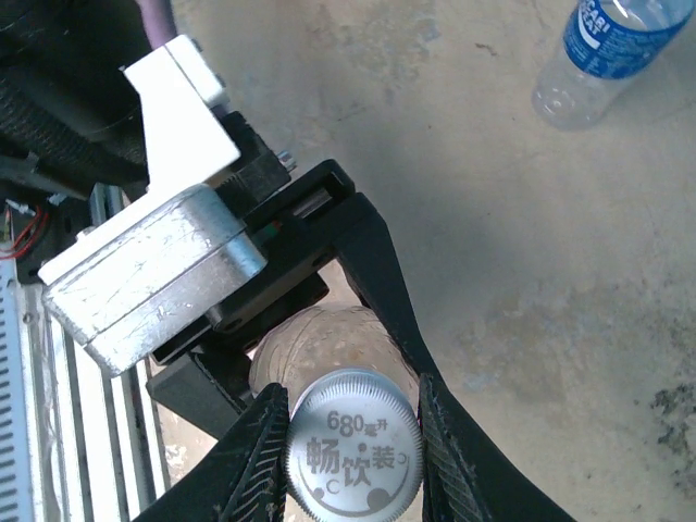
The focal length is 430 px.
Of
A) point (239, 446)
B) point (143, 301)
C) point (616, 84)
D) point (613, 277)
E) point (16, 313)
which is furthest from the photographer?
point (16, 313)

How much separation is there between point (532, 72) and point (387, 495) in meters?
0.404

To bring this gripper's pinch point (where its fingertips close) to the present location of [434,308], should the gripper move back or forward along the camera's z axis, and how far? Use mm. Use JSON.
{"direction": "forward", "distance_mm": 251}

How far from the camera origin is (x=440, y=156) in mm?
376

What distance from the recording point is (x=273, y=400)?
0.081 metres

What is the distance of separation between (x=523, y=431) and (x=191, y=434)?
261 millimetres

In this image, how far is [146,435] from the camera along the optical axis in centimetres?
35.0

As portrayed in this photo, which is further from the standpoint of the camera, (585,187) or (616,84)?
(585,187)

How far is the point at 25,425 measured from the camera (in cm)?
36.1

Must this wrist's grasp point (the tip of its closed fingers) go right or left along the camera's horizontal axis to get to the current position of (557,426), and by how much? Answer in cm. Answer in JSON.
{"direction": "right", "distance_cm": 15.5}

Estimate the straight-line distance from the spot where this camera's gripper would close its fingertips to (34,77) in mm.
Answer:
138

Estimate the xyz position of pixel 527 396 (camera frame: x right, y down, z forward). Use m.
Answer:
(0.138, 0.105, 0.324)

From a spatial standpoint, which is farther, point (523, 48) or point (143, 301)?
point (523, 48)

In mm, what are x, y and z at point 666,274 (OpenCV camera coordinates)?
(251, 13, 333)

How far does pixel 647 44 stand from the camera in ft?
0.869

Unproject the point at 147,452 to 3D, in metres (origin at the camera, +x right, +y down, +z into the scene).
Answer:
(-0.165, 0.160, 0.347)

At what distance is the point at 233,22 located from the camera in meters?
0.434

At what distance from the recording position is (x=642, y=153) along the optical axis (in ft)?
1.172

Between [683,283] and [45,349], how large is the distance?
21.16 inches

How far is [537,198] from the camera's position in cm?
35.8

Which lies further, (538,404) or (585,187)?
(585,187)

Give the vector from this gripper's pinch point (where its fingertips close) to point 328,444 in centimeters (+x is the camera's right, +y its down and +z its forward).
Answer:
(-0.5, 0.5, -1.0)

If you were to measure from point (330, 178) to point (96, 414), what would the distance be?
33.9 centimetres

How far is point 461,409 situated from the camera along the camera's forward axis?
7.6 centimetres

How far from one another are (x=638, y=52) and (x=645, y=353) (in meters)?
0.215

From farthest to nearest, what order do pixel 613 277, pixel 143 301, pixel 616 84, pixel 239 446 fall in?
pixel 613 277
pixel 616 84
pixel 143 301
pixel 239 446

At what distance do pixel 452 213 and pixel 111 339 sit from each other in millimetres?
309
